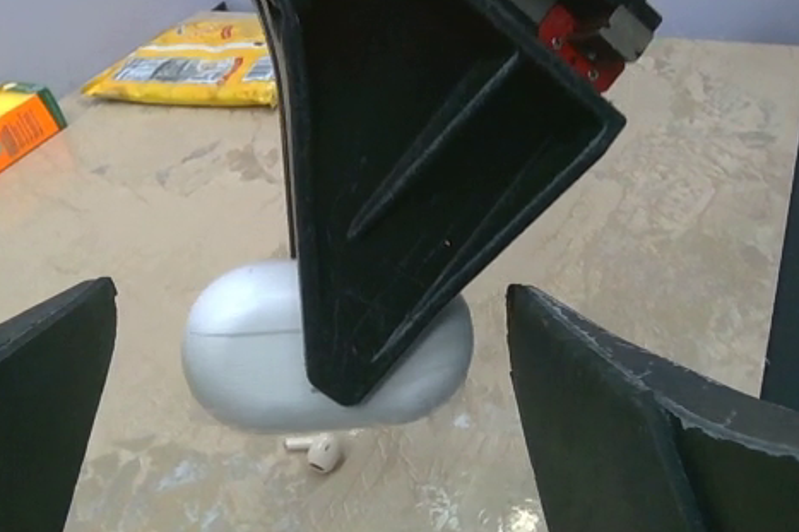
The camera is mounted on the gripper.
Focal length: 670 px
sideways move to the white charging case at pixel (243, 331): 0.013m left
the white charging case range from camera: 0.142m
